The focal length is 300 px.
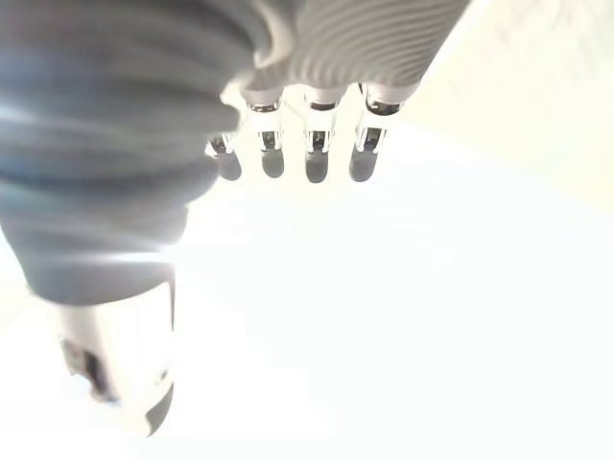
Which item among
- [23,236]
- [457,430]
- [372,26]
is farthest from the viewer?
[457,430]

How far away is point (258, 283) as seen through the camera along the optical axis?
63.5 cm

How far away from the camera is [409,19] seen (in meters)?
0.088

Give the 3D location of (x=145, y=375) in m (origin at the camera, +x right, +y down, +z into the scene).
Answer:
(-0.045, 0.040, 0.094)

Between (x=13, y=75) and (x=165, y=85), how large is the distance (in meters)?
0.027

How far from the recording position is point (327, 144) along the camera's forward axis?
0.184 meters

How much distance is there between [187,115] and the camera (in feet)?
0.250

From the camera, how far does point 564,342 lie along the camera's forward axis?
0.518m

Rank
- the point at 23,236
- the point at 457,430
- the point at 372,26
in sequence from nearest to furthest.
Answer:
the point at 23,236
the point at 372,26
the point at 457,430

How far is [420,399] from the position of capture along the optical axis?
0.541 metres

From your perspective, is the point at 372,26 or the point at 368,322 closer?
the point at 372,26

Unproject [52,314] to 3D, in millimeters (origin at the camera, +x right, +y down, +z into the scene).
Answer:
(-59, 18, 75)

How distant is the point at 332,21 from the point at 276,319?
57.1 centimetres

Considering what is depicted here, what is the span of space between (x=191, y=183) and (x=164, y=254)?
0.022 meters

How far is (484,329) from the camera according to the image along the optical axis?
1.807 feet

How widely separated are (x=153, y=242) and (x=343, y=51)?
8.4 centimetres

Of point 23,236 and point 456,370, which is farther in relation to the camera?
point 456,370

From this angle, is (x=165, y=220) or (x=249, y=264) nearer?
(x=165, y=220)

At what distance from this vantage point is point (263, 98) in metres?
0.146

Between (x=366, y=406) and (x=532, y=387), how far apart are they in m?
0.282

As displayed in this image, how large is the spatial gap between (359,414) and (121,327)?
0.574m

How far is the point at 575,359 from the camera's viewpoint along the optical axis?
0.508 meters

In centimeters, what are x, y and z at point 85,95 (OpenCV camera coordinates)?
(-4.1, -3.0, 6.2)
